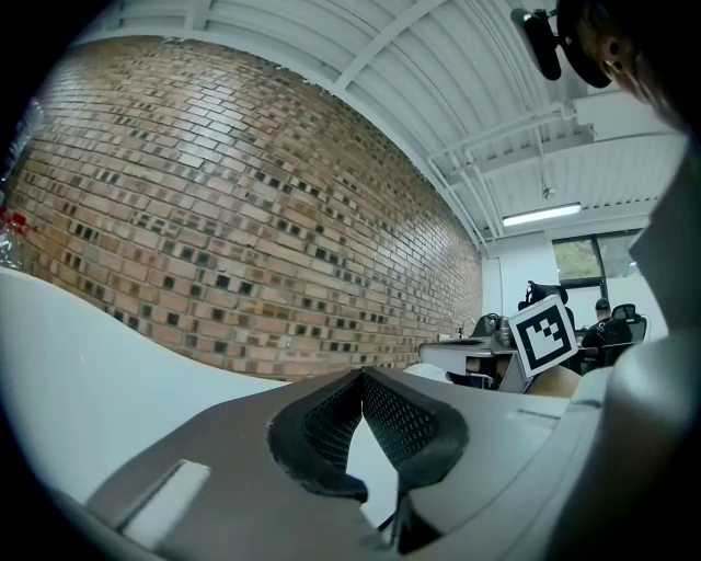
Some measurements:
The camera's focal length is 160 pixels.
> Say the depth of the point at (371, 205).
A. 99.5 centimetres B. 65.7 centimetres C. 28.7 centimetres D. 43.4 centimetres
A.
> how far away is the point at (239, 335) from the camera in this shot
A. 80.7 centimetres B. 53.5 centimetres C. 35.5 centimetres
B.
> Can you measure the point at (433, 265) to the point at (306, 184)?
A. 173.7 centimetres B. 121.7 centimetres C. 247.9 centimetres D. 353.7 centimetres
B.
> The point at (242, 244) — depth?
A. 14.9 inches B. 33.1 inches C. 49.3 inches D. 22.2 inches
D.
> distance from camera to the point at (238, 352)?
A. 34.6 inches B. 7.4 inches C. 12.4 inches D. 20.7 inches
D.
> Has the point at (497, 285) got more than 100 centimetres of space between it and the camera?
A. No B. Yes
B.
